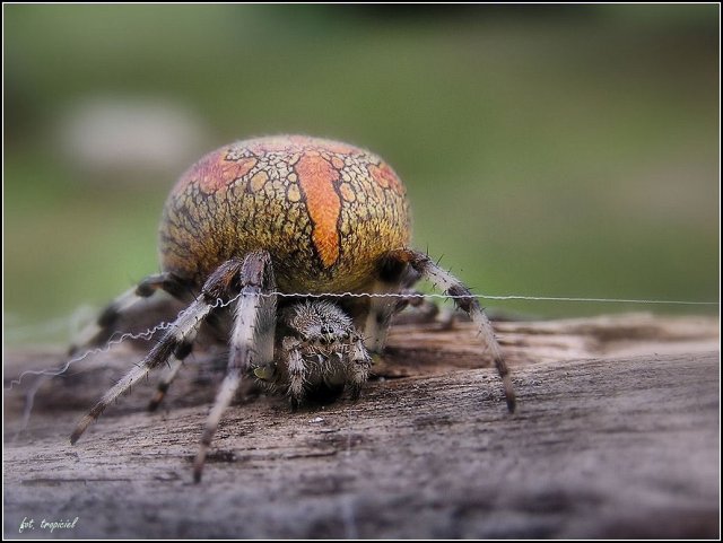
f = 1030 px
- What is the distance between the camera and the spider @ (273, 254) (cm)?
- Approx. 4.7 centimeters
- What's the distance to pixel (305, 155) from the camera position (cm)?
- Approx. 4.8 centimeters
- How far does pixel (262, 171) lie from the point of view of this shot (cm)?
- Approx. 4.8 centimeters
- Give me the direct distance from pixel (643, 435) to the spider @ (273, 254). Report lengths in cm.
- Approx. 1.9 centimeters
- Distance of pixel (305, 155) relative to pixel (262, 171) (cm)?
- Approx. 0.2 centimeters
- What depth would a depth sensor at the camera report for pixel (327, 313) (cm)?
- Approx. 4.9 centimeters
